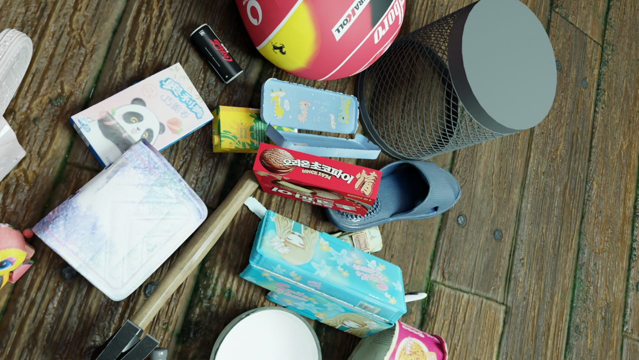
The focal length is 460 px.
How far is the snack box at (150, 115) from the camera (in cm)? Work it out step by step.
Opposite edges: (88, 148), (198, 92)
True size: about 16.0 cm
Size in the image = sqrt((198 - 88)^2 + (148 - 92)^2) = 123 px
Distance = focal length * true size / size in the image = 460 * 16.0 / 123 = 59.8 cm
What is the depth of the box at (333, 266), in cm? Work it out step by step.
Opposite edges: (251, 249), (406, 312)
True size: about 24.1 cm
Size in the image = sqrt((406 - 251)^2 + (312 - 249)^2) = 167 px
Distance = focal length * true size / size in the image = 460 * 24.1 / 167 = 66.4 cm
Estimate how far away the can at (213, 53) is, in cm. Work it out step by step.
Opposite edges: (196, 28), (234, 78)
True size: about 8.9 cm
Size in the image = sqrt((234 - 196)^2 + (78 - 28)^2) = 63 px
Distance = focal length * true size / size in the image = 460 * 8.9 / 63 = 65.0 cm
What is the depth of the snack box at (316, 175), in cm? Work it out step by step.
Opposite edges: (253, 165), (377, 195)
True size: about 17.2 cm
Size in the image = sqrt((377 - 253)^2 + (195 - 165)^2) = 128 px
Distance = focal length * true size / size in the image = 460 * 17.2 / 128 = 61.8 cm
